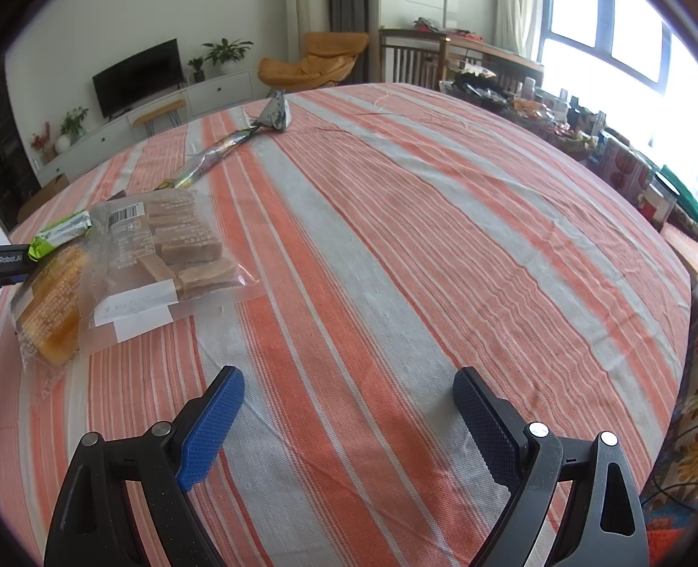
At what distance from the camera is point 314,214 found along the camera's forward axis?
0.189 m

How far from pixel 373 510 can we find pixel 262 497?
1.67 inches

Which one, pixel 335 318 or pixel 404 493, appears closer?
pixel 404 493

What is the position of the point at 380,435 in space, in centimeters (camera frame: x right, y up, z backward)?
(1.3, -6.0, -9.9)

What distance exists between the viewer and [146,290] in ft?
0.349

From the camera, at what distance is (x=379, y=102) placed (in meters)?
0.396

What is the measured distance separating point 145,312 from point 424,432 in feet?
0.432

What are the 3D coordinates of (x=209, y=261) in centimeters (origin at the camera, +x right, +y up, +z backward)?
(-7.1, 1.2, -13.2)

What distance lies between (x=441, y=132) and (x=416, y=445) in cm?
34.2

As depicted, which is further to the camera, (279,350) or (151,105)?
(151,105)

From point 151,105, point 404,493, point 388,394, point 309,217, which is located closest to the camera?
point 404,493

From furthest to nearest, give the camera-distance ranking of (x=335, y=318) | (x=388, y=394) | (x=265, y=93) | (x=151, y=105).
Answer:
(x=265, y=93) → (x=151, y=105) → (x=335, y=318) → (x=388, y=394)

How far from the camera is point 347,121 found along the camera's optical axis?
32.6cm

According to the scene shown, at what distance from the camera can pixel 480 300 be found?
14.1 cm

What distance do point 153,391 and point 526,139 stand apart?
0.513 meters

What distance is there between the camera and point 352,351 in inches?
4.88

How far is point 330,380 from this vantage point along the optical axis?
115 mm

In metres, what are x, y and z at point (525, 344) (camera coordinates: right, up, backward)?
(0.091, -0.031, -0.123)

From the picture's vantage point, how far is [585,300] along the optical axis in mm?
138

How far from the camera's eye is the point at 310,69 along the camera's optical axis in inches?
60.66

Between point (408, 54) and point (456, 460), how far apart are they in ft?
7.509

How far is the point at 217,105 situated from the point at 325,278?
2719mm

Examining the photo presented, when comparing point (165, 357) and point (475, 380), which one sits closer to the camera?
point (475, 380)
